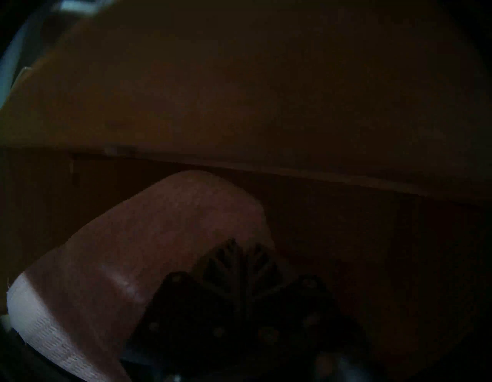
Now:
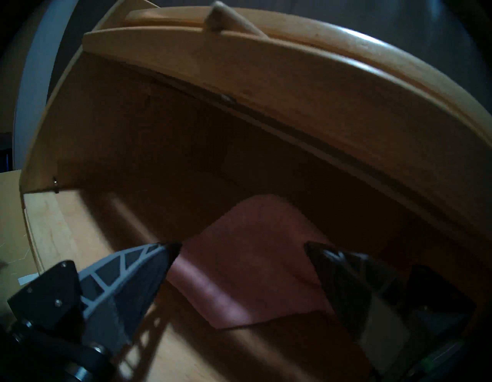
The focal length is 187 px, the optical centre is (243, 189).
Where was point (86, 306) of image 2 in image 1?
on the gripper
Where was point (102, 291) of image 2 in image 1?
on the gripper
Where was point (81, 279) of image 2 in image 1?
on the gripper
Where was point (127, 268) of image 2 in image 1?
on the gripper
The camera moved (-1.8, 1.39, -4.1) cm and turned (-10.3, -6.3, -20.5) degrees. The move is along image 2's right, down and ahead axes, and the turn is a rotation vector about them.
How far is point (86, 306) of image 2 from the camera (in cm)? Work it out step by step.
Same point in image 1: it moves with the camera, so can't triangulate
Estimated depth ≈ 4.8 cm
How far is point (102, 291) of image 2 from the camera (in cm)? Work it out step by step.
Same point in image 1: it moves with the camera, so can't triangulate
Estimated depth ≈ 5.5 cm
